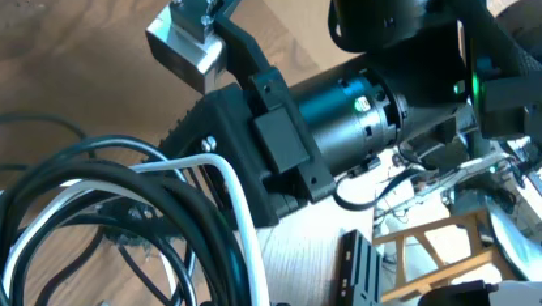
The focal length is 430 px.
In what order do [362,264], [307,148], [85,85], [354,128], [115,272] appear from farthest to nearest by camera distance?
1. [362,264]
2. [85,85]
3. [115,272]
4. [354,128]
5. [307,148]

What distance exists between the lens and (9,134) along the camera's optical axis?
297mm

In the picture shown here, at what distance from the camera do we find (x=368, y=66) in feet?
0.74

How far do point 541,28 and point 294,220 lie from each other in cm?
35.3

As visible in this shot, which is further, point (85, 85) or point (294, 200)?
point (85, 85)

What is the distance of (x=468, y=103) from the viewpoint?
0.23m

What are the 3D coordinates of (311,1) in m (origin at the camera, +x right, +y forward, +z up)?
(0.072, 0.796, 0.274)

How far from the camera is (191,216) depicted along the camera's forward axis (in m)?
0.10

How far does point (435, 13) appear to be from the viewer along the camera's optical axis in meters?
0.21

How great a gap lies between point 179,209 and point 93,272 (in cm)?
23.2

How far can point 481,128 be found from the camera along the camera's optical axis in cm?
21.3

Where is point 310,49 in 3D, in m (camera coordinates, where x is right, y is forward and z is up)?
(0.074, 0.838, 0.199)

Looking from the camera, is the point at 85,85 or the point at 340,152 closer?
the point at 340,152

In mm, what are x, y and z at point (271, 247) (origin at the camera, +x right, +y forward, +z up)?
(-1, 451, -102)

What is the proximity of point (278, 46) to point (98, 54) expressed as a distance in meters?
0.40

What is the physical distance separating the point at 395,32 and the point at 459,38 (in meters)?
0.04

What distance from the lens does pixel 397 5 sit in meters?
0.21

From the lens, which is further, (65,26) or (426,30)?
(65,26)

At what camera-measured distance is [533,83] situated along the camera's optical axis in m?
0.19

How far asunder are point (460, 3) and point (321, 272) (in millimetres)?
361

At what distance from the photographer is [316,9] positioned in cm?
80.1

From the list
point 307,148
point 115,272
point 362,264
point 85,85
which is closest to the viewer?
point 307,148

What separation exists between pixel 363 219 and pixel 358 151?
455 mm
